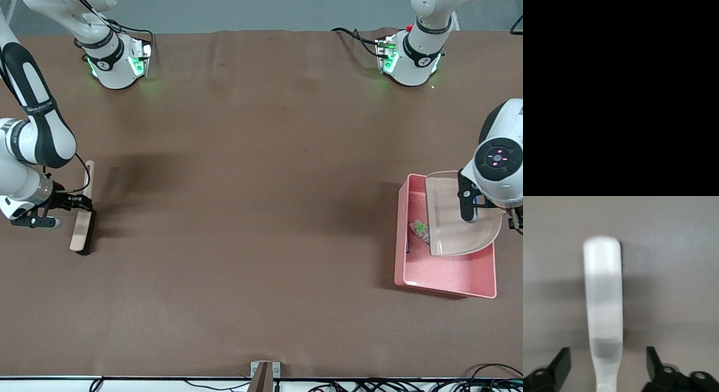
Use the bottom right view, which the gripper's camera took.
### Measured only along the gripper's pointing direction, how far away from the fingertips is the brush handle at 603,298?
1.0cm more.

### how much to move the arm left or right and up or down so it lines up with the brush handle at 603,298
0.5cm left and 5.5cm up, roughly.

